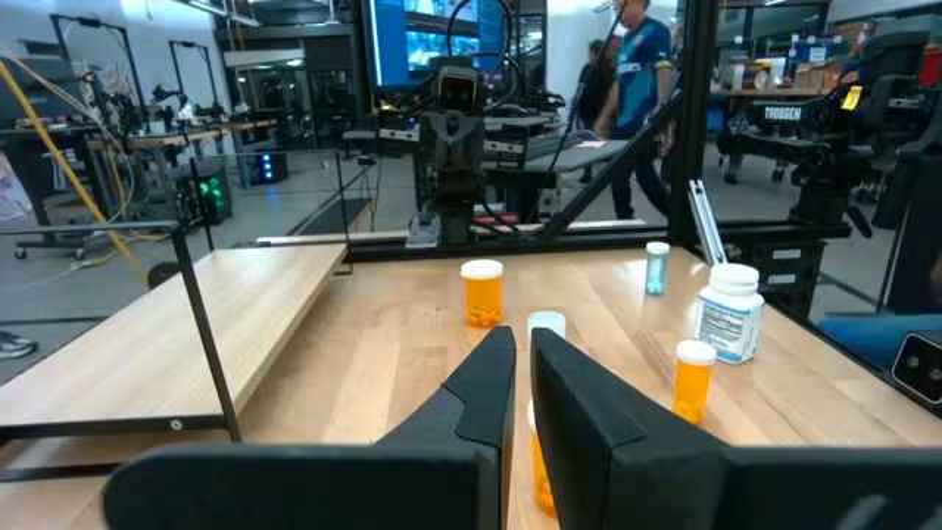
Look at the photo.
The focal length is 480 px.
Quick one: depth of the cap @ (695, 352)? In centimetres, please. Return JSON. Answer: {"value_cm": 34.0}
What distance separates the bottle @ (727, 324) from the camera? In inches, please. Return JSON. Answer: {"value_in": 16.7}
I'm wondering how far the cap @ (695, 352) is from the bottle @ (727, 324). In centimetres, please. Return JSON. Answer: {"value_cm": 11.0}
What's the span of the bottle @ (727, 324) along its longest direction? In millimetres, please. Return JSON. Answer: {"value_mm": 88}
